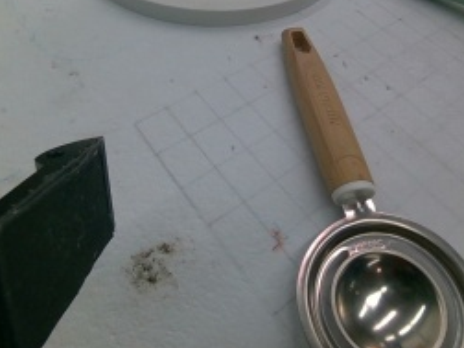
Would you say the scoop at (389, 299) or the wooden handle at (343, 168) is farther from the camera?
Checking the scoop at (389, 299) against the wooden handle at (343, 168), the farther from the camera turns out to be the wooden handle.

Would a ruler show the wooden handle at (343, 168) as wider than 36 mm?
no

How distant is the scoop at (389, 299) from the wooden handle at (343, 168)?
The direct distance between the wooden handle at (343, 168) and the scoop at (389, 299) works out to 6 cm.

